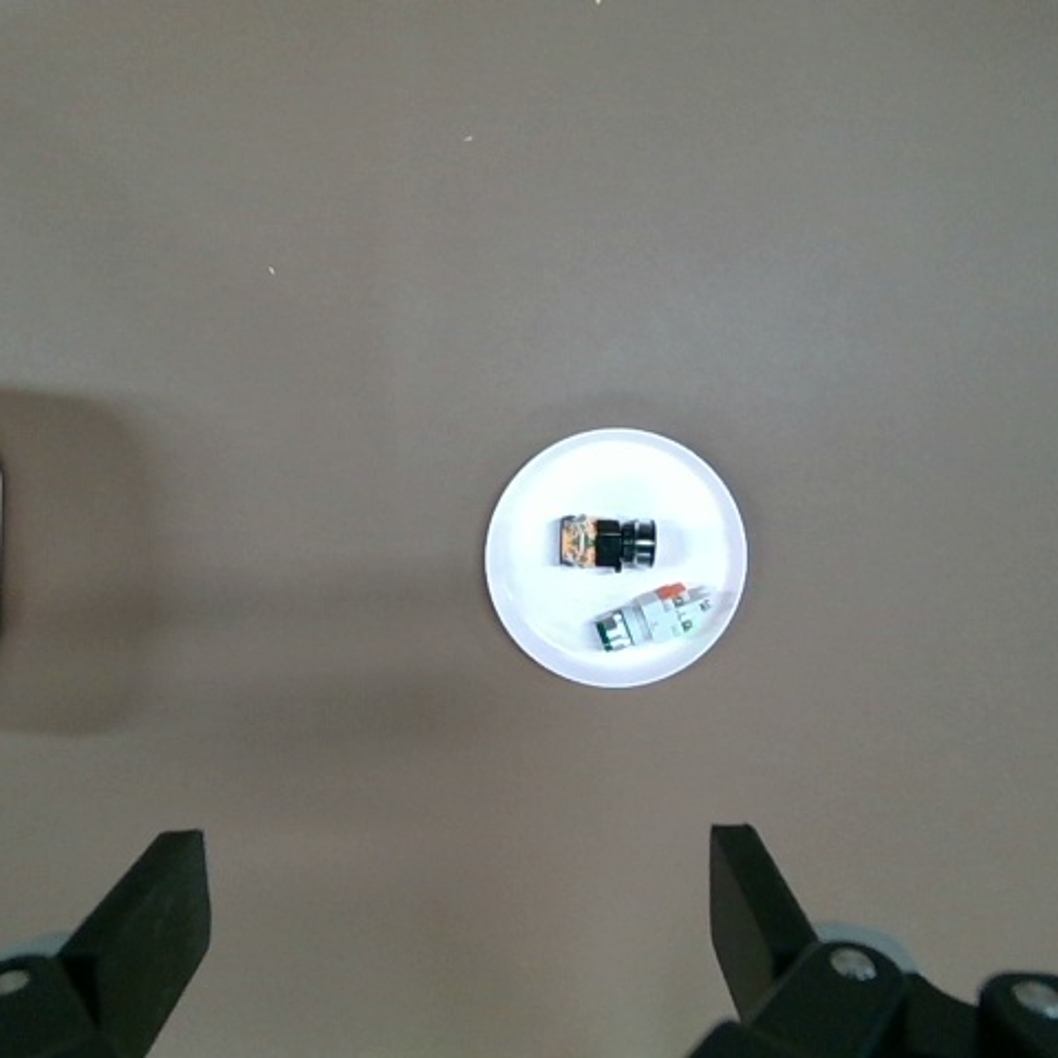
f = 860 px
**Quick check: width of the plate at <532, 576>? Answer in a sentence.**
Measured across, the plate at <532, 576> comes to 0.187 m.

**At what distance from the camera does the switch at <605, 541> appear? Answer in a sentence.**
The estimated depth of the switch at <605, 541> from the camera is 0.599 m.

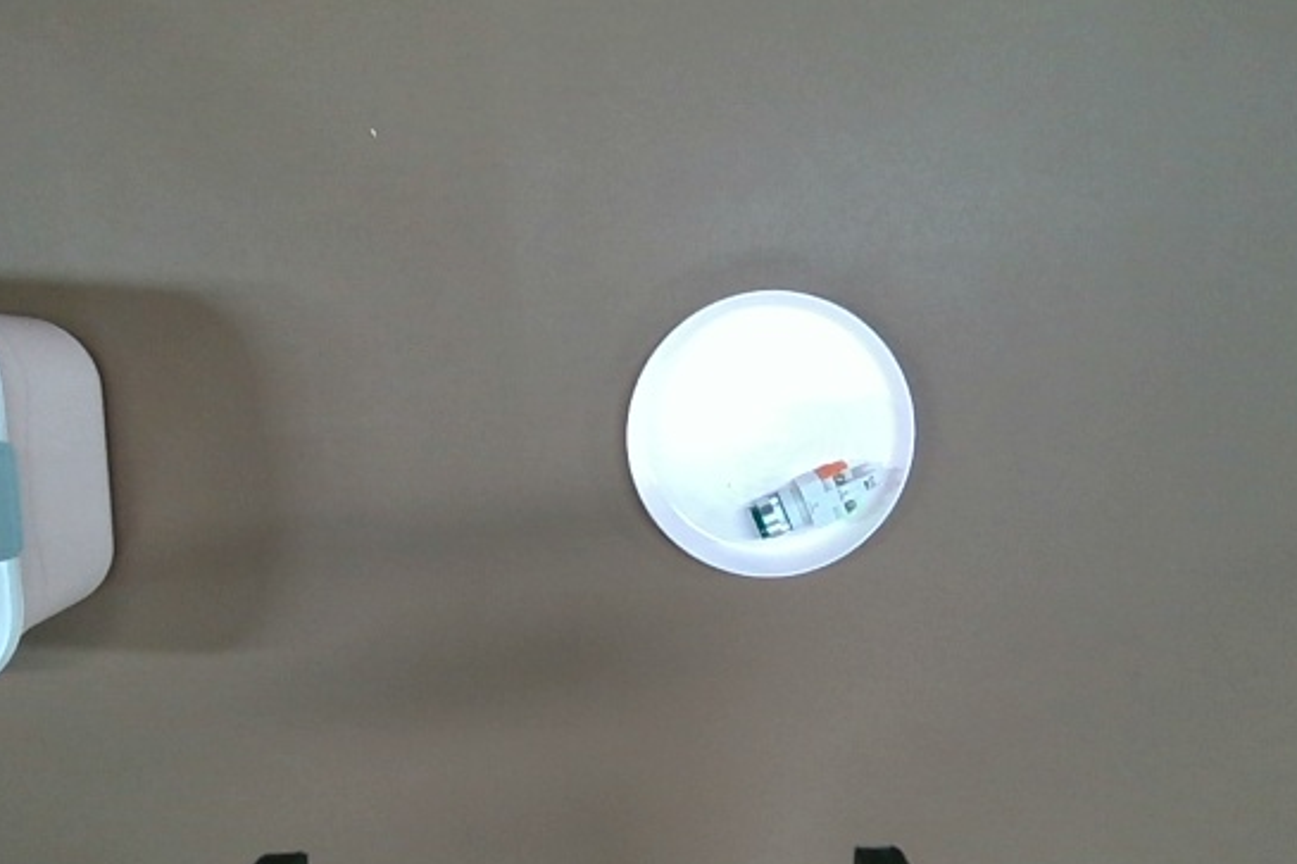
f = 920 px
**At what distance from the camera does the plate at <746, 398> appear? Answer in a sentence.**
The estimated depth of the plate at <746, 398> from the camera is 0.603 m.

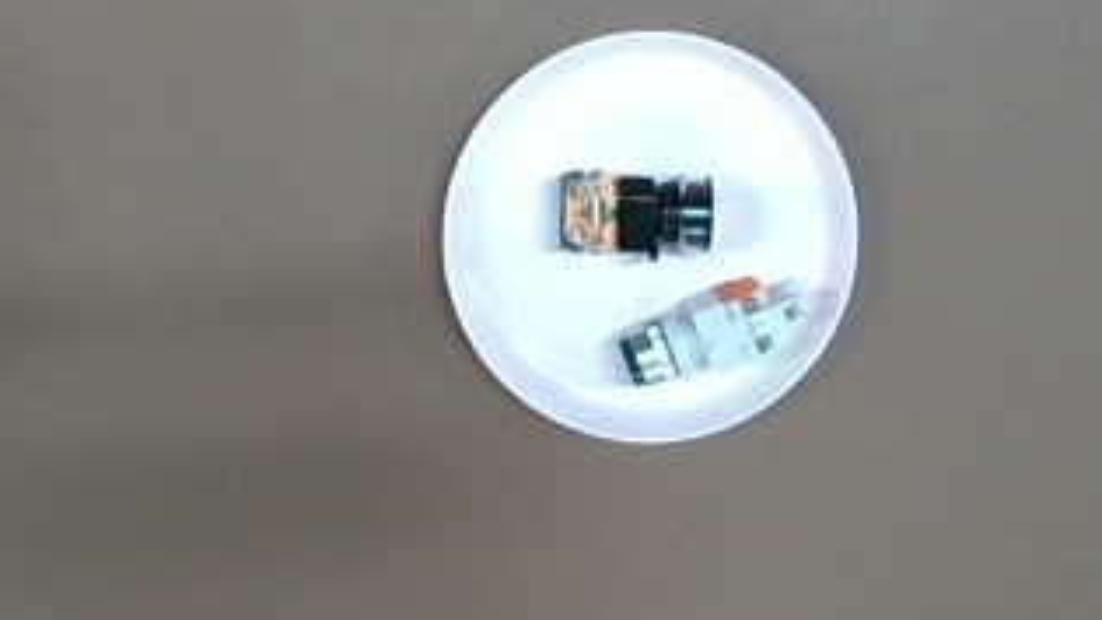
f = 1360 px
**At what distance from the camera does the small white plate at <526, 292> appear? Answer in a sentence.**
The estimated depth of the small white plate at <526, 292> from the camera is 0.621 m.

